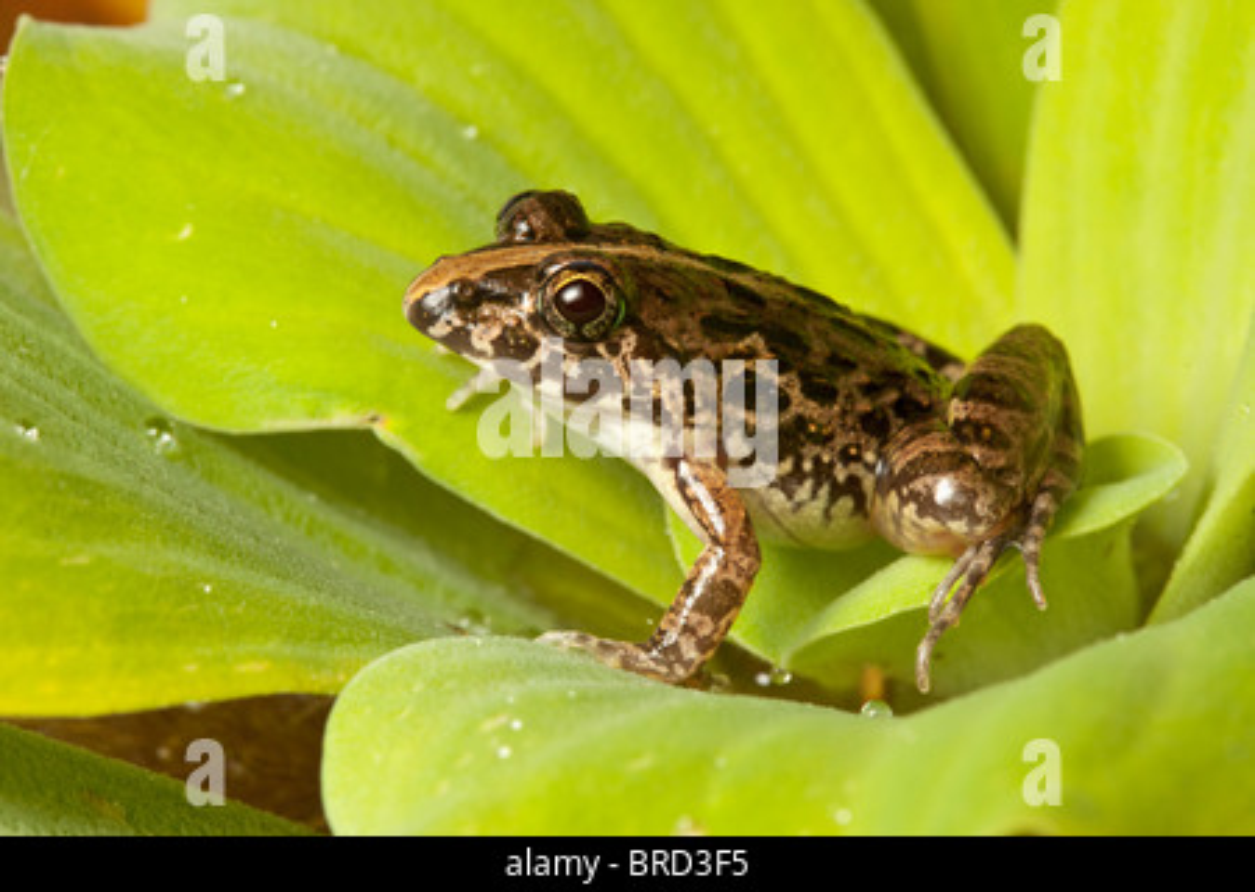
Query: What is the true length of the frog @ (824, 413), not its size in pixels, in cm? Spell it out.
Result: Four centimetres.
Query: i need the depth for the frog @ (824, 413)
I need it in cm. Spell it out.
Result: Thirteen centimetres.
